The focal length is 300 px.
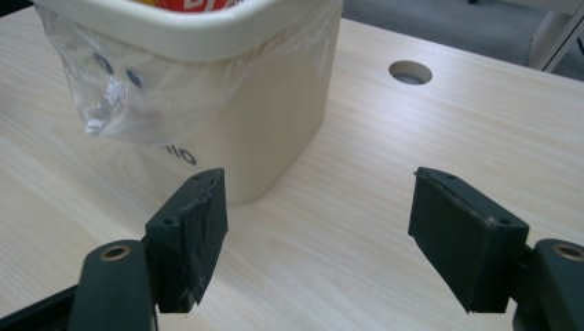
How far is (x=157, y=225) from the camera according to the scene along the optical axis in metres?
0.065

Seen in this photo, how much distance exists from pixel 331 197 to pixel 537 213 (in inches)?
6.34

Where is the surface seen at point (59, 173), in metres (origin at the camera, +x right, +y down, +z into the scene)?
(-0.200, 0.007, 0.256)

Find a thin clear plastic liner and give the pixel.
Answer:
(117, 104)

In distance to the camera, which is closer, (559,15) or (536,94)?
(536,94)

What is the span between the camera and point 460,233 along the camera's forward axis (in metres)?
0.075

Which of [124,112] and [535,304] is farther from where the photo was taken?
[124,112]

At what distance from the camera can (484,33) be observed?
1.663 meters

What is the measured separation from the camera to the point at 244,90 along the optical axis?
0.508ft

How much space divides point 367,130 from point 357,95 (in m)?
0.052

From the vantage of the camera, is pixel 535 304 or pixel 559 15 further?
pixel 559 15

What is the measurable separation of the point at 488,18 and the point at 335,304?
2178 mm

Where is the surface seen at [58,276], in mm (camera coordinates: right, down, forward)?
(-158, 75, 201)

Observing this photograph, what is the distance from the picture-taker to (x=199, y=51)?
0.400 ft

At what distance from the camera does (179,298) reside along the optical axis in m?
0.069

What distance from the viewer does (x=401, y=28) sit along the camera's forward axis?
5.585ft

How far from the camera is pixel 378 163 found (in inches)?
10.28

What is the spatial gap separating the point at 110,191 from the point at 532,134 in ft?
1.260
